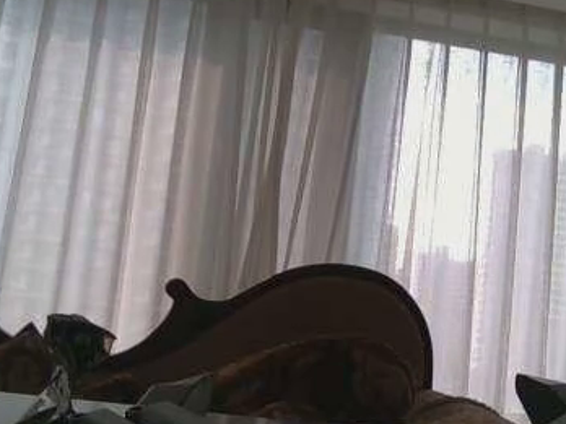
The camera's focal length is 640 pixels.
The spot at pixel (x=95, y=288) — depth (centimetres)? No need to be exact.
Roughly 255 centimetres
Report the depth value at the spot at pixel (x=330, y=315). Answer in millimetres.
Roughly 1906 millimetres
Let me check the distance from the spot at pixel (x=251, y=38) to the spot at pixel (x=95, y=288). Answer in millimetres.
Roughly 1217 millimetres
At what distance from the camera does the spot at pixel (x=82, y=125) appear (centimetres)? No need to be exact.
Roughly 264 centimetres
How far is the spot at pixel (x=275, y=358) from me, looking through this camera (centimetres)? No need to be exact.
Roughly 171 centimetres
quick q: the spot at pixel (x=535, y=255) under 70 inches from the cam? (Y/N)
N
